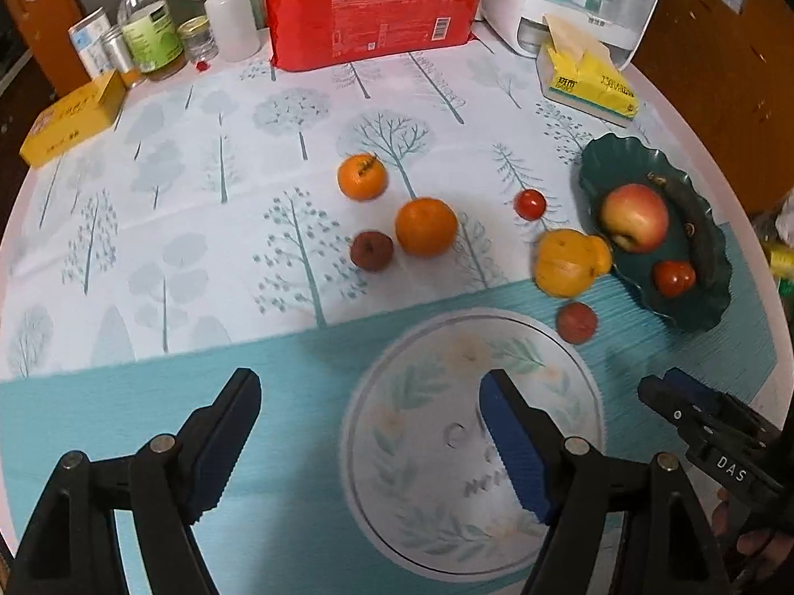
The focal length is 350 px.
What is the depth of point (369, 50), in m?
0.371
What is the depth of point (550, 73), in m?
0.335
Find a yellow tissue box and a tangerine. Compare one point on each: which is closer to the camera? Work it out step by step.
Yellow tissue box: at (589, 82), depth ≈ 31.3 cm
Tangerine: at (363, 176), depth ≈ 26.4 cm
Comparison: 26.4 < 31.3
Closer: tangerine
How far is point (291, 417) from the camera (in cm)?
22.1
